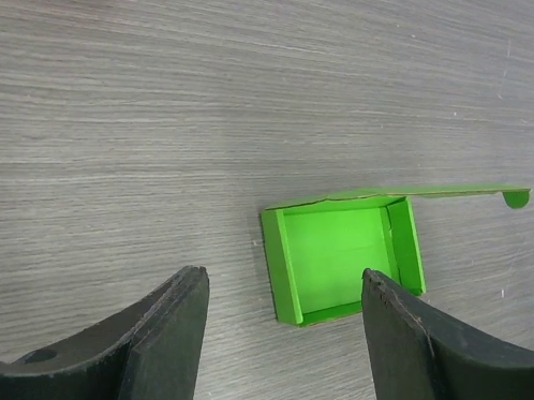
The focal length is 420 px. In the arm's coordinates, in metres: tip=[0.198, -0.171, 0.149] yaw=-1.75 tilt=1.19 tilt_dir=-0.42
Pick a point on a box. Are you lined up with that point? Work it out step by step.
Box: pixel (322, 240)
Where the gripper would land if lowered vertically: (173, 304)
Gap right in the image ~ 0.109 m
Gap up in the image ~ 0.052 m
Image right, in the arm's axes = (cos(yaw), sin(yaw)) = (cos(-1.75), sin(-1.75)) = (-0.178, -0.984)
Image up, in the arm's axes = (-sin(yaw), cos(yaw)) = (0.984, -0.178)
Move = gap right * image right + gap up * image up = 0.109 * (-0.178, -0.984) + 0.052 * (0.984, -0.178) = (0.032, -0.117) m
Goal = tip + move = (0.198, -0.171) + (0.032, -0.117) = (0.230, -0.288) m
Length of the move = sqrt(0.032**2 + (-0.117)**2) = 0.121 m
Lined up (within 0.02 m)? 0.121 >= 0.02, so no
